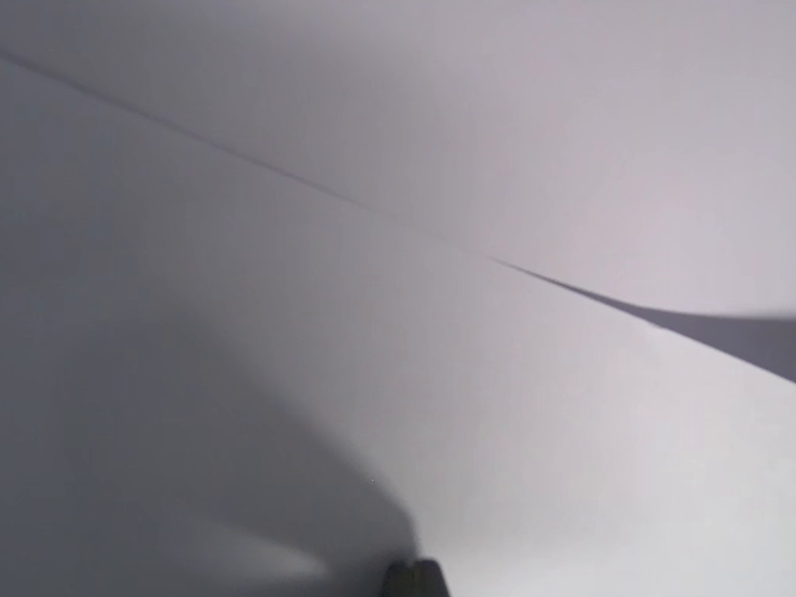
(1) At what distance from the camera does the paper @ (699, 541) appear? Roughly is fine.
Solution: Looks like 12 centimeters.
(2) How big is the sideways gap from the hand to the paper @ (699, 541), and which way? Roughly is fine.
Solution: My estimate is 7 centimeters to the right.
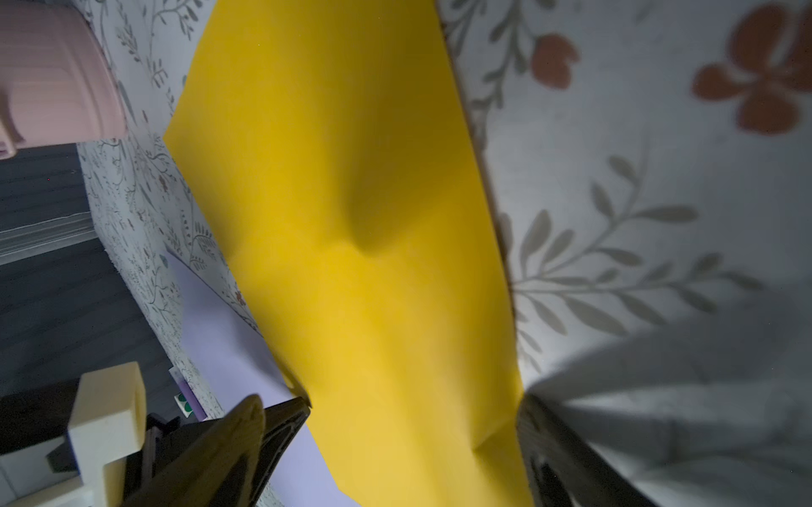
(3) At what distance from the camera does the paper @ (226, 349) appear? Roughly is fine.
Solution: Looks like 30 centimeters.
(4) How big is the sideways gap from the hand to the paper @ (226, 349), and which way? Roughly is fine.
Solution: My estimate is 18 centimeters to the left.
